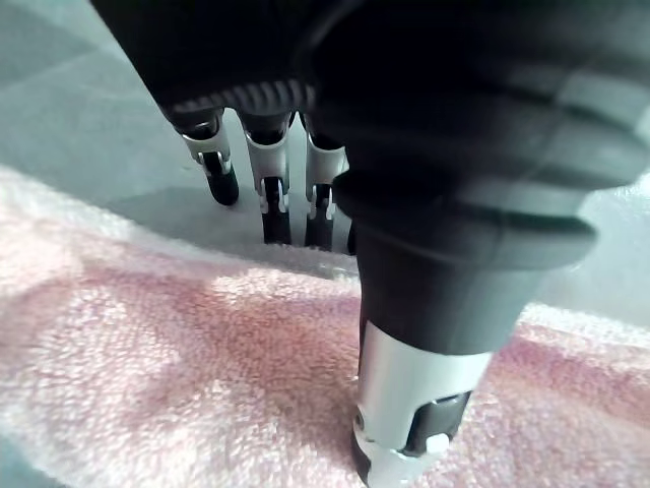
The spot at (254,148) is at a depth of 0.125 metres.
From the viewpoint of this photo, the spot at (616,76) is 0.043 metres away.
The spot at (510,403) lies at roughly 0.096 metres from the camera.
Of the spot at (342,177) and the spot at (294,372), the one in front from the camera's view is the spot at (342,177).
